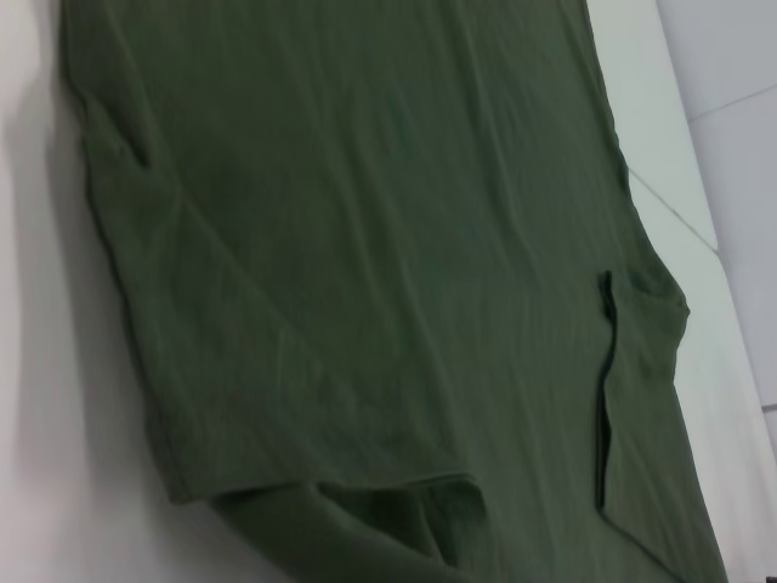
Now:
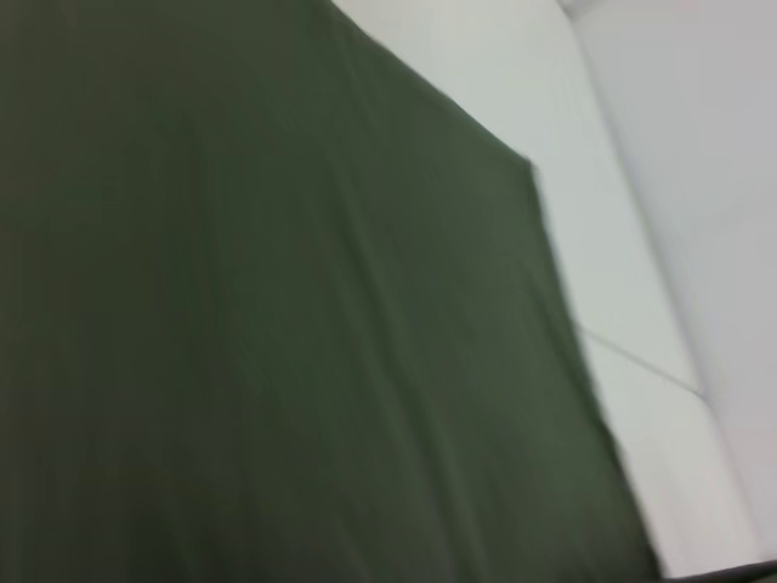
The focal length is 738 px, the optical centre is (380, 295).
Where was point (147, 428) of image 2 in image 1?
[269, 93]
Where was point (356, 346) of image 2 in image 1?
[437, 97]
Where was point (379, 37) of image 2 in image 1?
out of view
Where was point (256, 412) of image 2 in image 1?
[357, 118]
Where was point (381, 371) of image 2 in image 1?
[458, 127]
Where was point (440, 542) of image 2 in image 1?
[507, 284]
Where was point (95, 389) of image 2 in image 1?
[225, 43]
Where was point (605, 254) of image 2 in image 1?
[645, 107]
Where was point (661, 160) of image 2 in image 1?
[702, 30]
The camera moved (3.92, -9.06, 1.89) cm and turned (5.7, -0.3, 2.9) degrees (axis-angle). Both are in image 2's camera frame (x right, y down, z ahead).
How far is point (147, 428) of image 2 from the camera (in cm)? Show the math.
Match in image 1: (269, 93)
Lens distortion: small
Corrected for the turn = (269, 93) rotated by (-5.7, 0.3, -2.9) degrees = (267, 176)
Parallax in y = 176 − 428 = -252 px
Pixels from centre = 176 − 295 = -119 px
Depth = (focal length × move down − pixels from centre × move ahead) ÷ parallax = (738 × (-9.06) − (-119) × 1.89) ÷ (-252) = (-6686.28 − (-224.91)) ÷ (-252) = -6461.37 ÷ (-252) = 25.6 cm
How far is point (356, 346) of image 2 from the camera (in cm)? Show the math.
Match in image 1: (437, 97)
Lens distortion: small
Corrected for the turn = (437, 97) rotated by (-5.7, 0.3, -2.9) degrees = (432, 171)
Parallax in y = 171 − 346 = -175 px
Pixels from centre = 171 − 295 = -124 px
Depth = (focal length × move down − pixels from centre × move ahead) ÷ parallax = (738 × (-9.06) − (-124) × 1.89) ÷ (-175) = (-6686.28 − (-234.36)) ÷ (-175) = -6451.92 ÷ (-175) = 36.9 cm
